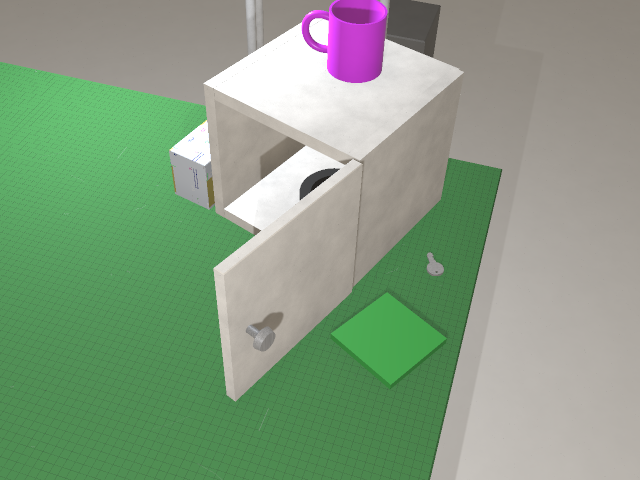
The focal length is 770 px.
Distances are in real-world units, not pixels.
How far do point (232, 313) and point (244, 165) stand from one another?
35.8 cm

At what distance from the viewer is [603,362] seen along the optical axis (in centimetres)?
180.3

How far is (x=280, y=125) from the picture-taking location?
919 millimetres

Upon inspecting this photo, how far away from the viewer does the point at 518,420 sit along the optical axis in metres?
1.686

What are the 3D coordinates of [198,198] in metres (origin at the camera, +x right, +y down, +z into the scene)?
(-0.178, -0.061, 1.124)

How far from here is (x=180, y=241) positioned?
1.080 metres

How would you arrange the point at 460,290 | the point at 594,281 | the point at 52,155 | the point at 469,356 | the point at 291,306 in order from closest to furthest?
the point at 291,306, the point at 460,290, the point at 52,155, the point at 469,356, the point at 594,281

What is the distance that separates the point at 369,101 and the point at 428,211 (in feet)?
0.817

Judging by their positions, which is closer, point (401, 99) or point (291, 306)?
point (291, 306)

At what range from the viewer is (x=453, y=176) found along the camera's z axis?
1.196 meters

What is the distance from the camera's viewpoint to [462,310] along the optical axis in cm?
100.4

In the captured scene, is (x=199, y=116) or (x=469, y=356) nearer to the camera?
(x=199, y=116)

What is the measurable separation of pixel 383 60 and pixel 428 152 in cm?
13.6

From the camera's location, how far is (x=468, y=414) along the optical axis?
66.66 inches

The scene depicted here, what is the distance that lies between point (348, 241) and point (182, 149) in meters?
0.309

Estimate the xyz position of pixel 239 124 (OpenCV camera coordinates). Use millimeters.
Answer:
(-109, -156, 1040)

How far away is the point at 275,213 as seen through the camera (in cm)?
110.1
